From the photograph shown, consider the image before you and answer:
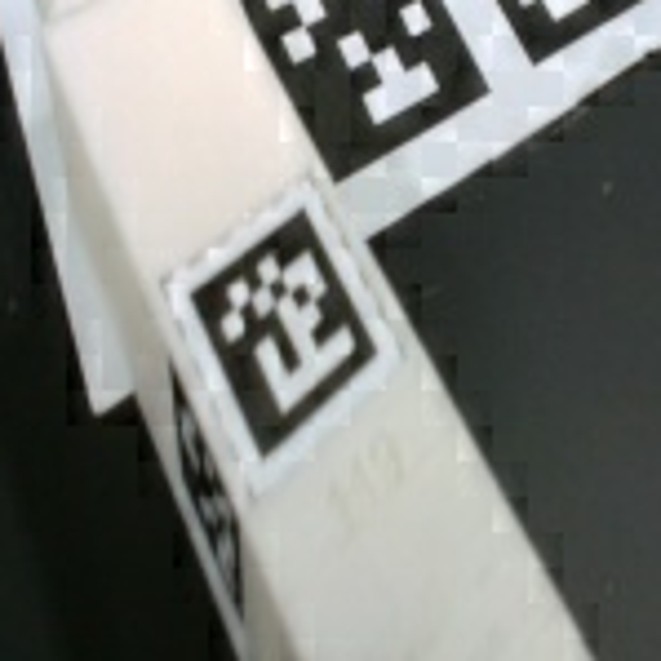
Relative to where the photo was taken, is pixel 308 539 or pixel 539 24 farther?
pixel 539 24

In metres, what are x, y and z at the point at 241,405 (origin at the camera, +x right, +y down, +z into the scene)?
(-0.012, 0.006, 0.099)

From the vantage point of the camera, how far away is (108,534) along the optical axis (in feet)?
0.402

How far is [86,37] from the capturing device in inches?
4.82

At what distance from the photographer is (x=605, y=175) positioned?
0.534ft

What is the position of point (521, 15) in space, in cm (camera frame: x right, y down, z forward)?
(5.0, -4.7, 18.3)

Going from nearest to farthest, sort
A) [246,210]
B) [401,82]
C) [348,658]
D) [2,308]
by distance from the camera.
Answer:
[348,658] → [246,210] → [2,308] → [401,82]

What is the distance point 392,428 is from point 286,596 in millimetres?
21

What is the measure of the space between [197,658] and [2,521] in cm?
3.6

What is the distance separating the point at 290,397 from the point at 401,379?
0.016m

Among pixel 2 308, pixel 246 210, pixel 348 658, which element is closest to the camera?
pixel 348 658

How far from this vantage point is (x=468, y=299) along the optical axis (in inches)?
5.76

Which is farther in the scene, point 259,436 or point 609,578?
point 609,578

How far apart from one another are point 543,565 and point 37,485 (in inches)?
3.51

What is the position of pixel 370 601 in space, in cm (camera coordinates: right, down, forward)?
(0.5, 1.9, 8.6)

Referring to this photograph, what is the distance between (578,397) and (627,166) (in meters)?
0.045

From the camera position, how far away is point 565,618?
0.290 ft

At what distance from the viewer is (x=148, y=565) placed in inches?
4.75

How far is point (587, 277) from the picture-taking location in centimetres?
15.0

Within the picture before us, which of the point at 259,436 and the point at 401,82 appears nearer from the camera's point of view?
the point at 259,436

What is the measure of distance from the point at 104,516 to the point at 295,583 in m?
0.049

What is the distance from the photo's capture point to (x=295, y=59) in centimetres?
17.1

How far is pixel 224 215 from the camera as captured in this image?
0.363 ft
